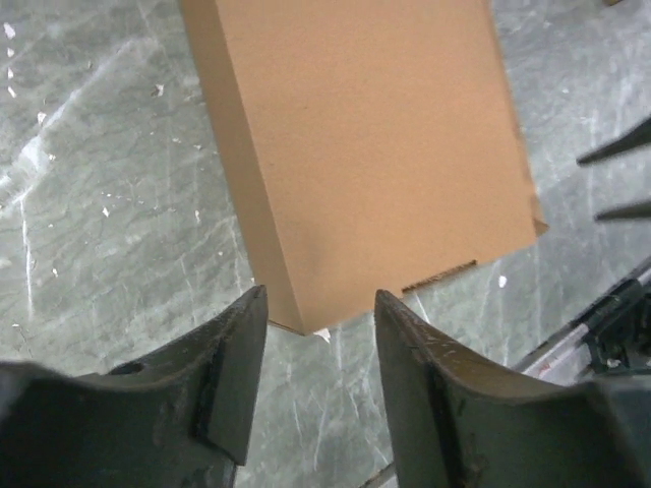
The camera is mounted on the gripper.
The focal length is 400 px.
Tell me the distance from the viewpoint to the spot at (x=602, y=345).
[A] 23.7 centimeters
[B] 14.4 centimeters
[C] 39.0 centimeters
C

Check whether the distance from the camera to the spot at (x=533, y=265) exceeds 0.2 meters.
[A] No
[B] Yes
B

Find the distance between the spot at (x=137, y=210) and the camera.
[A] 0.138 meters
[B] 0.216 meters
B

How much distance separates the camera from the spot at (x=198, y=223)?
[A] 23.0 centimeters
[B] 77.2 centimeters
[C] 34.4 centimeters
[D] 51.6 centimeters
A

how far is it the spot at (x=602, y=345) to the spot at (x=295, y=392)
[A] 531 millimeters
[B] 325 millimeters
B

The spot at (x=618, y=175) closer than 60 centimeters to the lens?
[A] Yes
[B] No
A

